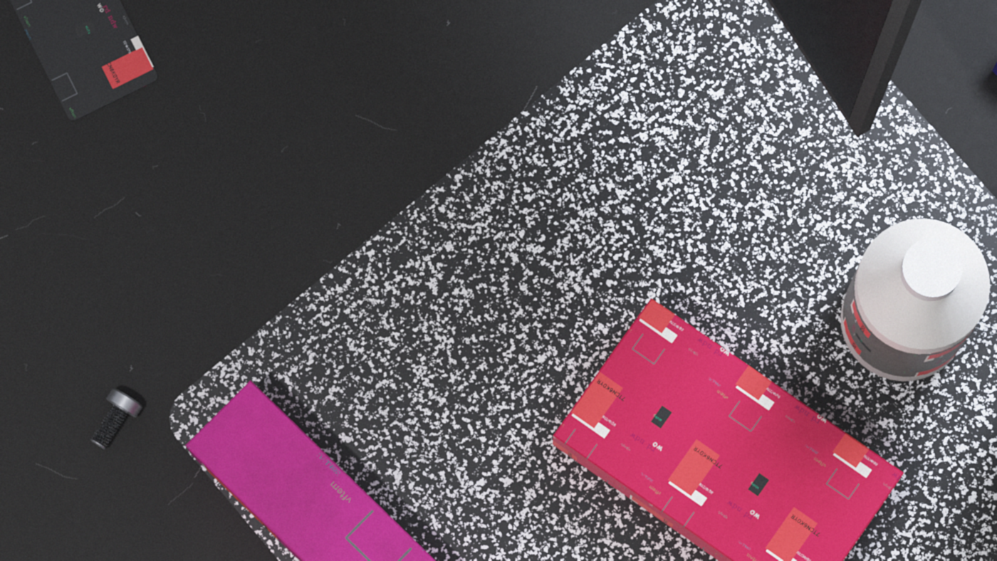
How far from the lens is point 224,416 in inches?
79.45

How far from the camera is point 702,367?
2.022 meters

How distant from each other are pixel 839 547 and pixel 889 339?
0.405 ft

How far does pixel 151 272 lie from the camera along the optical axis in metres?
2.071

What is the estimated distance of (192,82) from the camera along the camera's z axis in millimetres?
2090

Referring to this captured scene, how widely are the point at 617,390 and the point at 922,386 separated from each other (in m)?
0.169

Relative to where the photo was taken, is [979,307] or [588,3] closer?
[979,307]

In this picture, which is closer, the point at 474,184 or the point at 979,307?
the point at 979,307

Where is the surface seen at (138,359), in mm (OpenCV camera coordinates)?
(-194, 43, 2063)

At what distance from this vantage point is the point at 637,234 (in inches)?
81.59

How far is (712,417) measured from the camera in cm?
201.7

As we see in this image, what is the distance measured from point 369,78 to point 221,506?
248mm

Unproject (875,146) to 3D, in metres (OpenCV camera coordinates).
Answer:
(0.205, -0.073, 2.080)

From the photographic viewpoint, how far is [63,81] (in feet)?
6.857

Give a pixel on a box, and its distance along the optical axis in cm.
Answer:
(722, 449), 201.4 cm

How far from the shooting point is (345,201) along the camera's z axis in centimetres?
207.7

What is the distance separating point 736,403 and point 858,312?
0.090m
